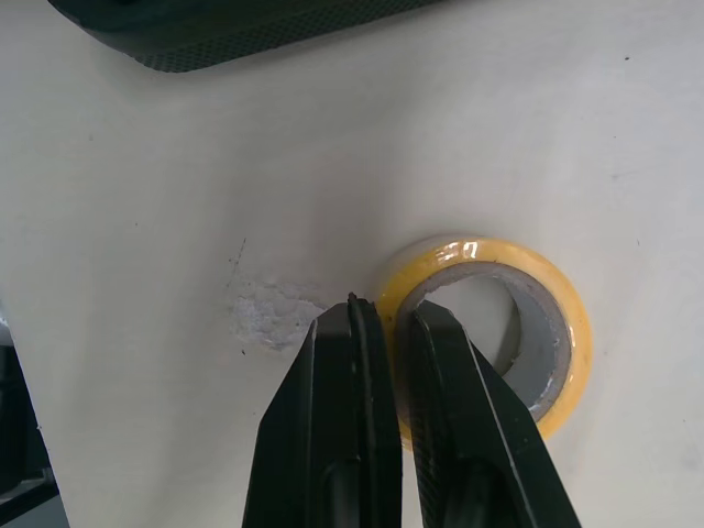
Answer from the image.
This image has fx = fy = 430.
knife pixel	no knife in view
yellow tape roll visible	yes
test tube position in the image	not in this picture
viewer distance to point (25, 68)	98 mm
